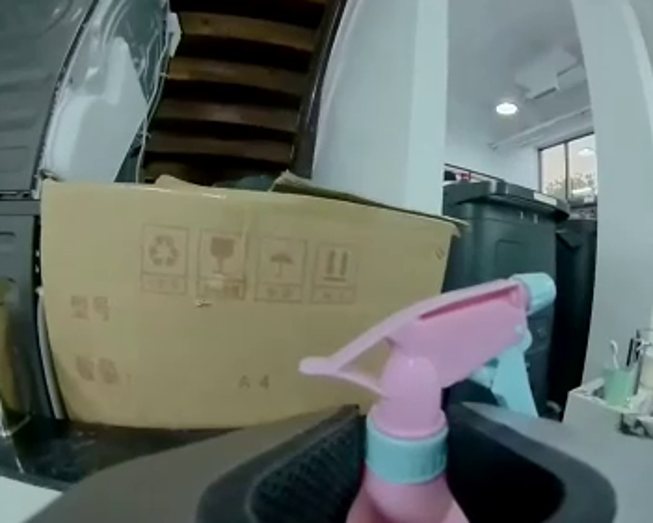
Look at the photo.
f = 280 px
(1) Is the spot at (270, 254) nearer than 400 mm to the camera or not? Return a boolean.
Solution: True
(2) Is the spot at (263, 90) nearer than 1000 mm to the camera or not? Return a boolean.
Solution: False
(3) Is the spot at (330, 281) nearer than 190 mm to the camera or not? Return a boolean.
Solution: False
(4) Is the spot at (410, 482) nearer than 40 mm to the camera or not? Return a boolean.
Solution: False
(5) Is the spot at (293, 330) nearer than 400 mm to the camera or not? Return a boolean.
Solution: True
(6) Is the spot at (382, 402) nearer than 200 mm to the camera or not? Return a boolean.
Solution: True
